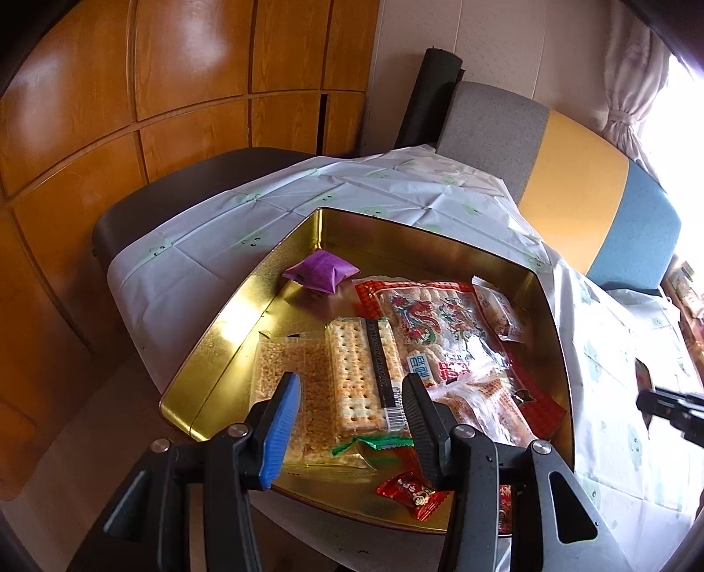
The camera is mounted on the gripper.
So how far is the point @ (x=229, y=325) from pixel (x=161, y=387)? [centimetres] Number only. 9.8
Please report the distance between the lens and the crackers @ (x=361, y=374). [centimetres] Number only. 17.1
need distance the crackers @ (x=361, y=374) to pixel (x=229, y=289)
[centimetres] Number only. 17.9
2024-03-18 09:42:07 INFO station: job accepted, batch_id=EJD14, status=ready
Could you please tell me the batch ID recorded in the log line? EJD14
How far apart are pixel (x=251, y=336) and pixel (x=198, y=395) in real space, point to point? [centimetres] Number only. 7.5
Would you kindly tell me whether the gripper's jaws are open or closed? The gripper's jaws are open.
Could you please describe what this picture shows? A robot gripper is reaching over a shiny gold container of packaged snacks on a table with a pale patterned cloth, with wooden panelling and a chair in the background.
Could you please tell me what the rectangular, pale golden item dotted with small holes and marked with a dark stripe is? A pack of crackers
